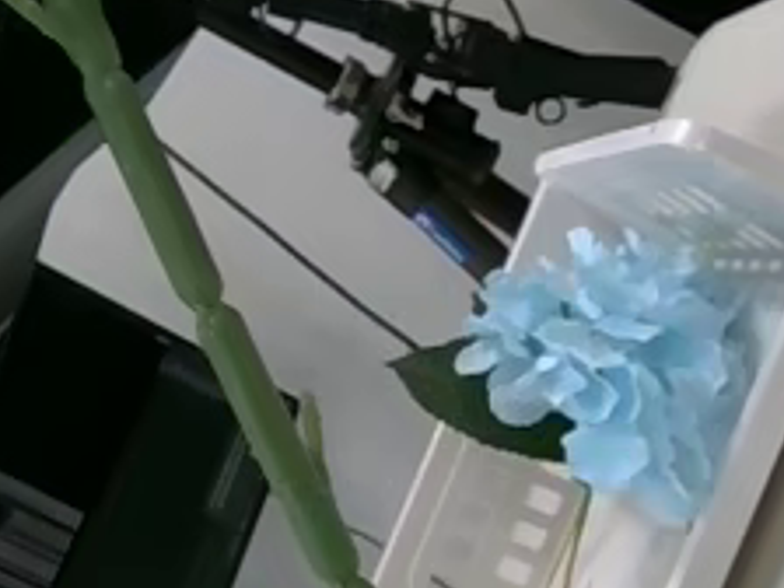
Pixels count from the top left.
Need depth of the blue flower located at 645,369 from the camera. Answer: 25.8 inches
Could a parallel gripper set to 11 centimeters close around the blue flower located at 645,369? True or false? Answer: false
